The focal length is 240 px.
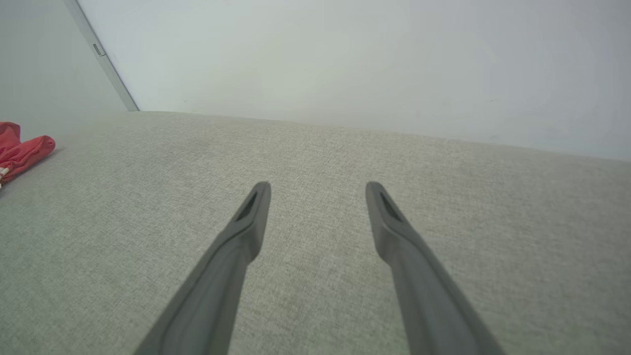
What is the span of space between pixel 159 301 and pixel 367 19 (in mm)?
454

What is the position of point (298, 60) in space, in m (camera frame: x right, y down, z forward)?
(-0.031, -0.230, 0.484)

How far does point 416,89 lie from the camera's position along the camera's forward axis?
1.388 ft

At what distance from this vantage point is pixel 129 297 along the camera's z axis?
0.479ft

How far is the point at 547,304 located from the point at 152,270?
23.5 centimetres

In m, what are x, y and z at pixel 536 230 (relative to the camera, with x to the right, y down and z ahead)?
(0.147, 0.038, 0.152)

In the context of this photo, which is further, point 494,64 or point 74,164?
point 494,64

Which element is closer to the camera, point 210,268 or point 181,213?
point 210,268

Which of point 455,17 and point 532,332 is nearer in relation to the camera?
point 532,332

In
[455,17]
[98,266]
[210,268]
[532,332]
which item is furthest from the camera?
[455,17]

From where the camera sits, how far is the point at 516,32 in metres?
0.321

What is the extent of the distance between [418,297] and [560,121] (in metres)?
0.478

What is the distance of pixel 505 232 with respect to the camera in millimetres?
154

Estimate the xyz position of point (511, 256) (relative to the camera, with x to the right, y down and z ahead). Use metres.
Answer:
(0.120, 0.050, 0.140)

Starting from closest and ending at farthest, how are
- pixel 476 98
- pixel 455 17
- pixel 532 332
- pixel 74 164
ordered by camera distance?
pixel 532 332, pixel 74 164, pixel 455 17, pixel 476 98

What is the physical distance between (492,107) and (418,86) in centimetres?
12.5

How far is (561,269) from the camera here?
13.0cm

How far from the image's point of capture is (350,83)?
1.531 ft

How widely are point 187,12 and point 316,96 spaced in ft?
1.155

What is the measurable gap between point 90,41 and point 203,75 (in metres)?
0.431

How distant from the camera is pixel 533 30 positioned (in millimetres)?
312

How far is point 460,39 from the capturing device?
0.355m

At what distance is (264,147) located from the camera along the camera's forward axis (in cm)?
28.4
